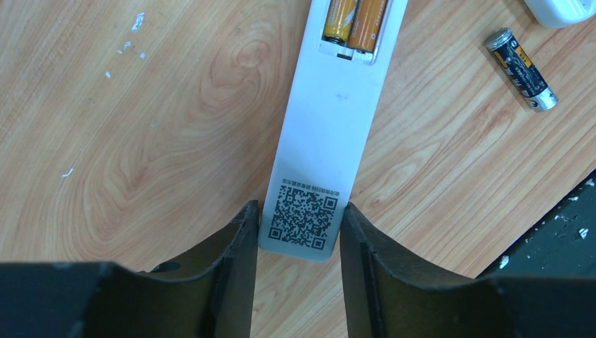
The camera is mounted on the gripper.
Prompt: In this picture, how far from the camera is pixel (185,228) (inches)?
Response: about 6.1 inches

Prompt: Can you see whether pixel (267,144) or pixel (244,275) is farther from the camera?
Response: pixel (267,144)

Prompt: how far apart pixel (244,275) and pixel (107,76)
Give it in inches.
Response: about 4.3 inches

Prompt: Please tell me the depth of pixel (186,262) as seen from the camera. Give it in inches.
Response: about 3.0 inches

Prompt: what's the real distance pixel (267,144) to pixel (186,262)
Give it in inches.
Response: about 3.1 inches

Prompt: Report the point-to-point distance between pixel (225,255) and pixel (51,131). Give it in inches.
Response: about 4.7 inches

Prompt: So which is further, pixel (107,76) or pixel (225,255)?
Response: pixel (107,76)

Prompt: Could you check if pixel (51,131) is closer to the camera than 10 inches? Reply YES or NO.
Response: YES

